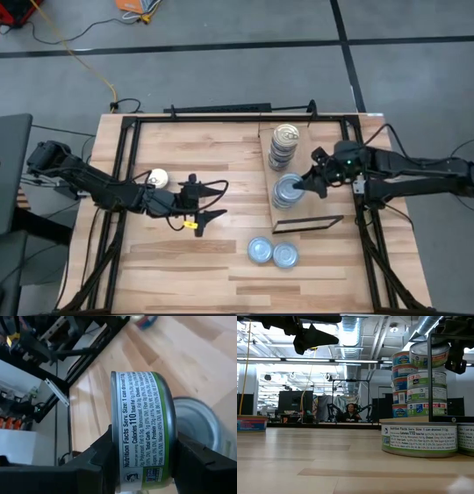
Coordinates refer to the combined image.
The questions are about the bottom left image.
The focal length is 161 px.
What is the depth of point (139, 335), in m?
0.523
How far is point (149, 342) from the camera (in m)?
0.472
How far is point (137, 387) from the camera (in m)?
0.089
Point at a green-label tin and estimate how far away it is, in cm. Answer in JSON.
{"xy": [141, 432], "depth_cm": 8.0}
